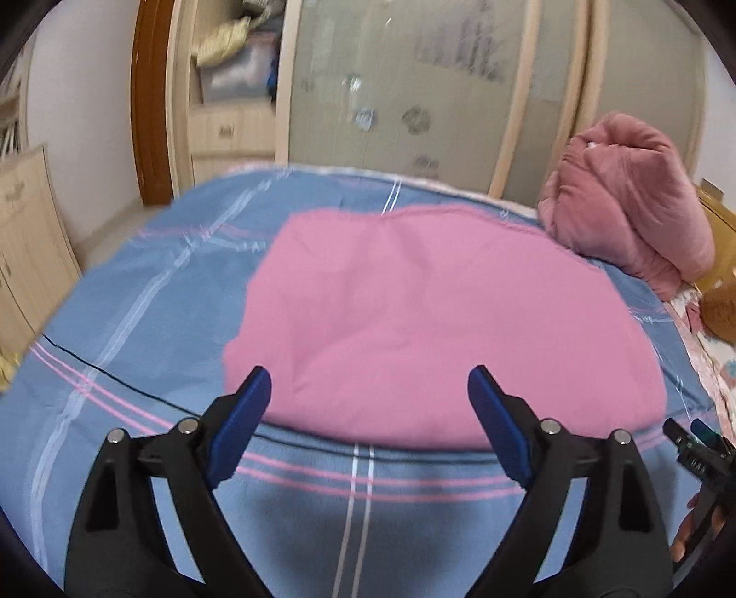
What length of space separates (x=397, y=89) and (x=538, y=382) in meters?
0.891

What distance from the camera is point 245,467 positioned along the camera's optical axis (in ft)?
0.587

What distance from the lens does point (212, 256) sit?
14.89 inches

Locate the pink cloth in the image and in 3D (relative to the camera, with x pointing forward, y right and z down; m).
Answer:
[437,322], at (0.243, 0.060, 0.026)

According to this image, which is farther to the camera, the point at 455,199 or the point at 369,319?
the point at 455,199

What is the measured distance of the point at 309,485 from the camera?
0.179 m

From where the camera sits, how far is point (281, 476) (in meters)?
0.180

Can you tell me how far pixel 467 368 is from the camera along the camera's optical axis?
21.0cm

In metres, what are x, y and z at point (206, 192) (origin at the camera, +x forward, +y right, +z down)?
(0.564, -0.387, -0.238)

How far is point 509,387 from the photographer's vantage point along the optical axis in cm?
19.5

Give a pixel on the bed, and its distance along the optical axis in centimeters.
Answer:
[138,322], 26.1 centimeters

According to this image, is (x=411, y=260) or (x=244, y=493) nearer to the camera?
(x=244, y=493)

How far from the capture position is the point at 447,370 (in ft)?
0.688

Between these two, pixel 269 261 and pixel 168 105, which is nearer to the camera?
pixel 269 261

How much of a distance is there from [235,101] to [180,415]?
1.111m

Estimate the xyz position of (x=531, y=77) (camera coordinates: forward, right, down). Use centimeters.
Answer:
(60.9, 53.5, -71.2)

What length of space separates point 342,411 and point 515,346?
156mm

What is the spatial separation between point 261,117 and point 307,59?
0.938ft

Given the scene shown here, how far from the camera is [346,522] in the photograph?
158 mm
